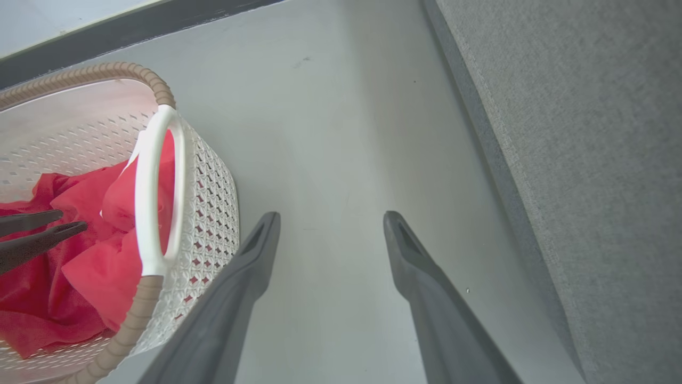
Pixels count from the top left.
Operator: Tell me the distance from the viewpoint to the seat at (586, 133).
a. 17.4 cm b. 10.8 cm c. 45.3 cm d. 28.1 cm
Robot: b
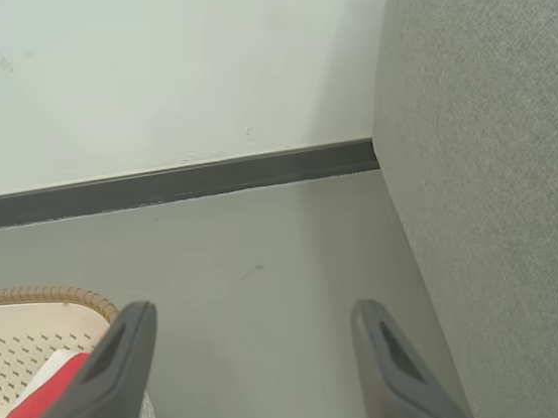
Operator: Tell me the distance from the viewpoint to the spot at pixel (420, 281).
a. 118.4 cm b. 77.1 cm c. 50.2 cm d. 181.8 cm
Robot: c
